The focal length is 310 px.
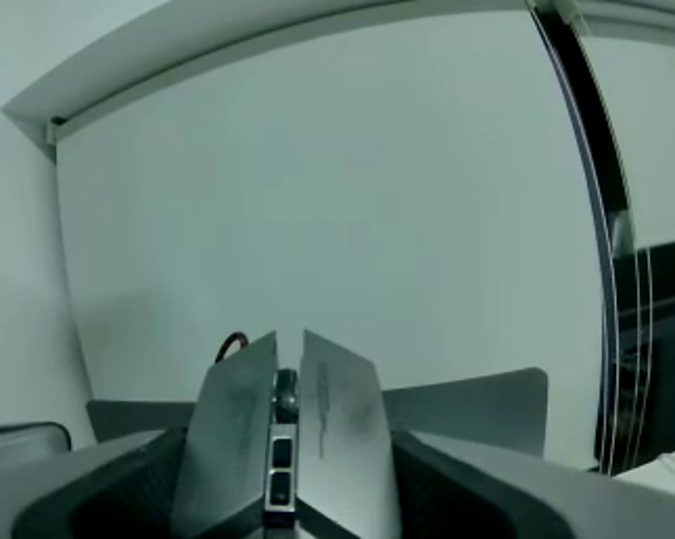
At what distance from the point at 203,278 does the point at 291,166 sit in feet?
0.97

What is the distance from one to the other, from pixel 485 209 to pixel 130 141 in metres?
0.79

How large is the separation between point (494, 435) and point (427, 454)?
41.3 cm

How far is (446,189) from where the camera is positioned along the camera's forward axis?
0.57m

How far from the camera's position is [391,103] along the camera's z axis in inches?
22.71

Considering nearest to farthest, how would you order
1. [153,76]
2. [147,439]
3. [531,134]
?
[147,439]
[531,134]
[153,76]

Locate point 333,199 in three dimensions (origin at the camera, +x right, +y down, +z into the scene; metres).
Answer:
(-0.006, -0.133, 0.592)

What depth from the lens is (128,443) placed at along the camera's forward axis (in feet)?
0.24

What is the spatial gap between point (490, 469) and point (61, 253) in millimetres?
1001

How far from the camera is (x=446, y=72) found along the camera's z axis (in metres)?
0.57

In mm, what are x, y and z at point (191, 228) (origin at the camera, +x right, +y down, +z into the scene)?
(-308, -89, 617)

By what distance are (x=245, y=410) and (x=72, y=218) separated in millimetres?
876

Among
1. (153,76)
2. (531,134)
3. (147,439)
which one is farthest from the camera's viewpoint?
(153,76)

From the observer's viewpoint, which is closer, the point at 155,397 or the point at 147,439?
the point at 147,439

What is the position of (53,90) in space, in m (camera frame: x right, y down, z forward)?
(-0.692, -0.468, 0.538)

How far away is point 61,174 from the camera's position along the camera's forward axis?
2.116 ft

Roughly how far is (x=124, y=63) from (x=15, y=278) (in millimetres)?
587

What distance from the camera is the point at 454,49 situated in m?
0.56

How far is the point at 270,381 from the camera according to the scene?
0.11 meters

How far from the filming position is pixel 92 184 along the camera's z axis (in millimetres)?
636

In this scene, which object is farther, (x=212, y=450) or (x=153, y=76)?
(x=153, y=76)

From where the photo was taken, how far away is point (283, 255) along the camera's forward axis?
60.3cm

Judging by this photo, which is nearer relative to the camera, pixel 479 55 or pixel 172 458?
pixel 172 458
